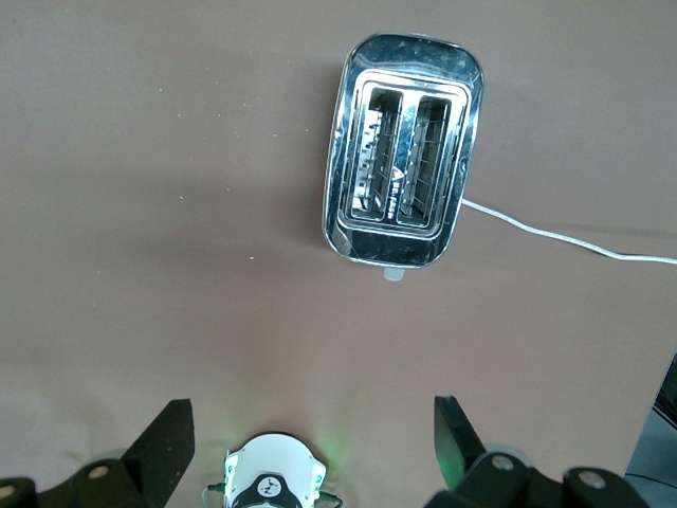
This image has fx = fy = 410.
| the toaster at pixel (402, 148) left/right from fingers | Right 3.1in. |
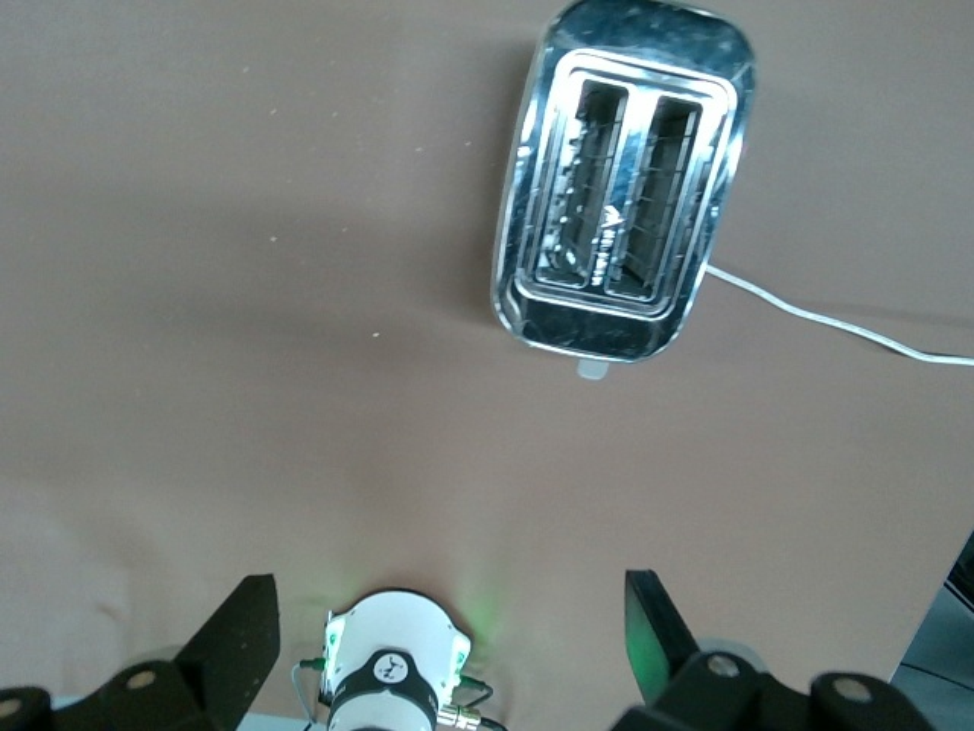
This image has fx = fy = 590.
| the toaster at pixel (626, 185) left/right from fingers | Right 4.2in. |
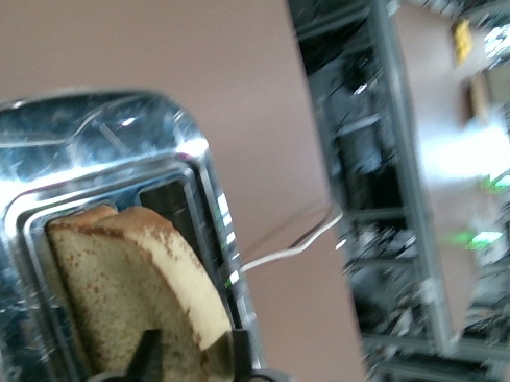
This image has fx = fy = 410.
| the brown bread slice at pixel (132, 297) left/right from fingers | Left 1.0in. |
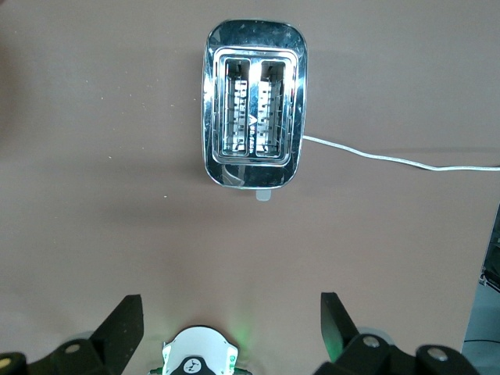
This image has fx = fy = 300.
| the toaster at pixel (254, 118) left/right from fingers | Right 0.7in. |
